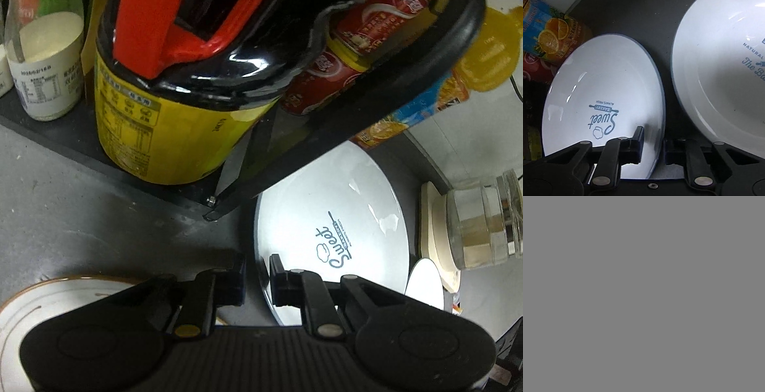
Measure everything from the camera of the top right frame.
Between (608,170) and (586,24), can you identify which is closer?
(608,170)

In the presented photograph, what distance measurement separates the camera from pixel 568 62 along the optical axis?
0.736ft

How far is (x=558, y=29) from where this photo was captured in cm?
20.2

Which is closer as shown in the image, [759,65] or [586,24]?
[759,65]

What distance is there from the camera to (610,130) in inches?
7.69

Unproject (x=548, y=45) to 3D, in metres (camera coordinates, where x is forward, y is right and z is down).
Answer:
(0.201, -0.131, -0.069)

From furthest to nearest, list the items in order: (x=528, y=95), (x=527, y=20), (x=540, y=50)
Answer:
(x=528, y=95)
(x=540, y=50)
(x=527, y=20)

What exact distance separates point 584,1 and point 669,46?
0.178 meters

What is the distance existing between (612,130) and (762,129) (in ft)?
0.503

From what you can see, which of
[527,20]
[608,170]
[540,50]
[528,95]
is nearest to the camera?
[608,170]

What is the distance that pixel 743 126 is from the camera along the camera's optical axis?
0.127m

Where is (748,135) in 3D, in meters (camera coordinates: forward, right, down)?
(0.120, 0.084, 0.031)

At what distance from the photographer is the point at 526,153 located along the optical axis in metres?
0.199

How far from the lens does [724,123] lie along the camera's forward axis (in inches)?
5.05

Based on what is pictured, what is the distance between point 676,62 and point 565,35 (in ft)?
0.545

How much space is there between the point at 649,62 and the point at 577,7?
7.80 inches

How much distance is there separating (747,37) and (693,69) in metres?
0.062

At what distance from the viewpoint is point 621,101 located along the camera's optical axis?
0.193 meters

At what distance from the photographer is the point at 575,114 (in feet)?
0.750

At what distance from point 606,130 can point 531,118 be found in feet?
0.516

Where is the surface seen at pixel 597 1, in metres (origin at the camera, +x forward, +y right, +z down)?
(0.257, -0.082, -0.163)

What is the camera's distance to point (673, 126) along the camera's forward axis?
0.159 m

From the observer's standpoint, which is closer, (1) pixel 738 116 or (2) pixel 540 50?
(1) pixel 738 116
